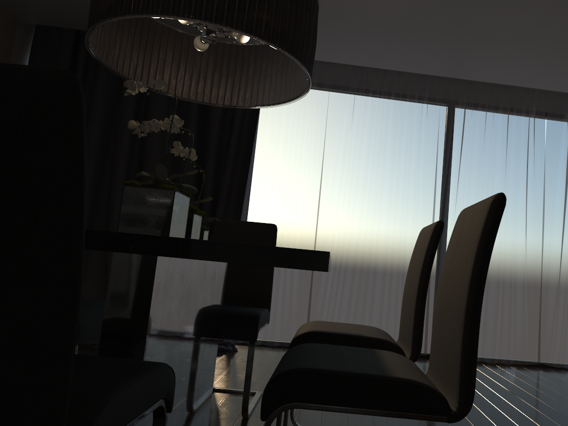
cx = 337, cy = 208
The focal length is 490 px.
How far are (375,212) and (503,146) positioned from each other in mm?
1421

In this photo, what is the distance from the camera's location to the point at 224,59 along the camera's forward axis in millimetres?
1713

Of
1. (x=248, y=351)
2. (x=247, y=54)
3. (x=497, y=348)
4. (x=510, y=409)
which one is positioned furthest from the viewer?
(x=497, y=348)

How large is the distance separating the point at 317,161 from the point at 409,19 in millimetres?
1621

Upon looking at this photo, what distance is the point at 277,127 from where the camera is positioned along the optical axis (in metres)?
4.53

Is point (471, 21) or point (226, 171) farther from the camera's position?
point (226, 171)

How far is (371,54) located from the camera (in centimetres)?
400

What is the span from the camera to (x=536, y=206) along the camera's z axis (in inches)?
188

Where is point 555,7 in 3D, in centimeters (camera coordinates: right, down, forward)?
(138, -127, 309)

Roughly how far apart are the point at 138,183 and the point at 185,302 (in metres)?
0.43

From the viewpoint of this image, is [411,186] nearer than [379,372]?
No

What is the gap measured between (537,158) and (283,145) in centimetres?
250

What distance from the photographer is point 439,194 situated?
4.66 m

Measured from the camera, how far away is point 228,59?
171 cm

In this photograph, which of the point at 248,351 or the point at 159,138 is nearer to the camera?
the point at 248,351

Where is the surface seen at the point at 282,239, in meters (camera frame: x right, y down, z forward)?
(-0.50, 0.29, 4.44)

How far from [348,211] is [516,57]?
1914 mm

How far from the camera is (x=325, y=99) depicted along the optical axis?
15.3ft

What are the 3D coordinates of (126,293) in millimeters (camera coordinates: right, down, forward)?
(-558, 225, 1290)

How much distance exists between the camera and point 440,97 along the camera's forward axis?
4.81 m

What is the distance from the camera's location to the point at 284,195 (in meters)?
4.50

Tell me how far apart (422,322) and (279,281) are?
8.78 feet

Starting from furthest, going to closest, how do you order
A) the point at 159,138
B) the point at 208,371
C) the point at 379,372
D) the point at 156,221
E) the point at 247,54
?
the point at 159,138 > the point at 208,371 > the point at 247,54 > the point at 156,221 > the point at 379,372
